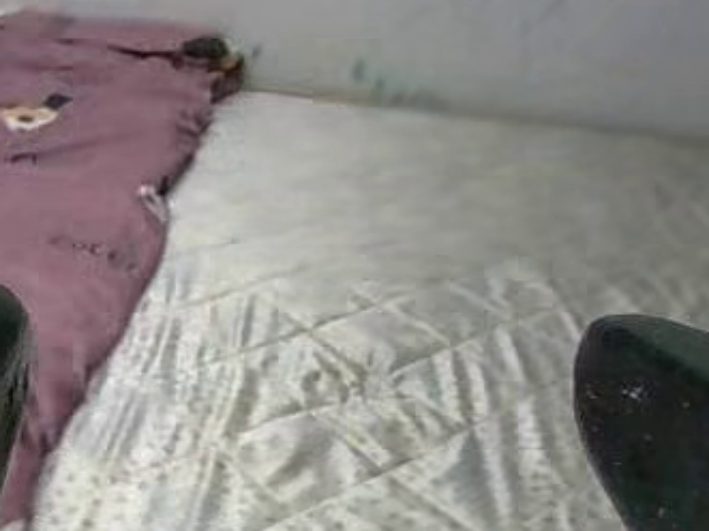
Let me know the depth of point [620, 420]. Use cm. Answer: That's 10 cm.
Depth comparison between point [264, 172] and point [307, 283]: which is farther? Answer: I think point [264, 172].
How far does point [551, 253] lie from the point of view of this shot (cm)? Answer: It's 108 cm away.
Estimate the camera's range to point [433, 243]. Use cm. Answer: I'd estimate 106 cm.
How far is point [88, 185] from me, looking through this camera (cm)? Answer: It's 101 cm away.
